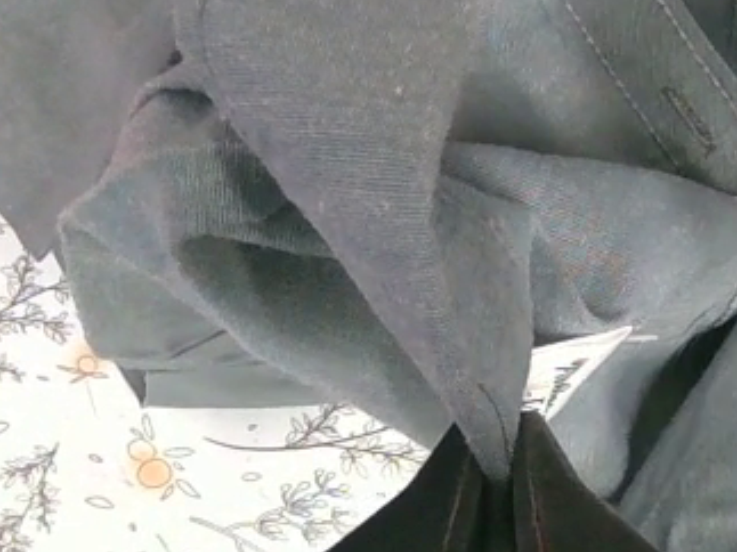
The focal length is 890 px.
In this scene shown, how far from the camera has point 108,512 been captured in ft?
1.133

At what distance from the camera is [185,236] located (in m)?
0.165

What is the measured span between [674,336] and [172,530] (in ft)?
0.731

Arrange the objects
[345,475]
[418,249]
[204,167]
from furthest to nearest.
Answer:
1. [345,475]
2. [204,167]
3. [418,249]

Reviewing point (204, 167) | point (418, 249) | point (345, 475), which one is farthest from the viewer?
point (345, 475)

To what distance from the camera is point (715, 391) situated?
19.7cm

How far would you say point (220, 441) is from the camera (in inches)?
13.16

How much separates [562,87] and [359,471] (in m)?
0.181

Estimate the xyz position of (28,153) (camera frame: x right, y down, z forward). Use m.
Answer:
(-0.109, -0.039, 0.314)

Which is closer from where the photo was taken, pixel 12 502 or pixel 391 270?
pixel 391 270

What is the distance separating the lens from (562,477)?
0.107 metres

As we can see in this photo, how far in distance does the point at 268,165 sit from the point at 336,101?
14mm

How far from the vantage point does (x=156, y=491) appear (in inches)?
13.44

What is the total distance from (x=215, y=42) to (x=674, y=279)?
0.098m

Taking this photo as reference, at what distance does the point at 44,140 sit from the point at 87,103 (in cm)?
1.9

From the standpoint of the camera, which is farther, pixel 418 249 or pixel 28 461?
pixel 28 461

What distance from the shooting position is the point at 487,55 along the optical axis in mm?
191

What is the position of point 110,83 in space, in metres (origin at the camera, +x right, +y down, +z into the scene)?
(-0.081, -0.061, 0.304)

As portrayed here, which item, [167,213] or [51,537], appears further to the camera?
[51,537]

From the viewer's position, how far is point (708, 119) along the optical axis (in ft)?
0.672

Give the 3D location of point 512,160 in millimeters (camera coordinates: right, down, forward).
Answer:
(26, -21, 161)

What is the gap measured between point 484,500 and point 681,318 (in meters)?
0.086

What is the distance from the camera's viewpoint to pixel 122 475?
34.2cm
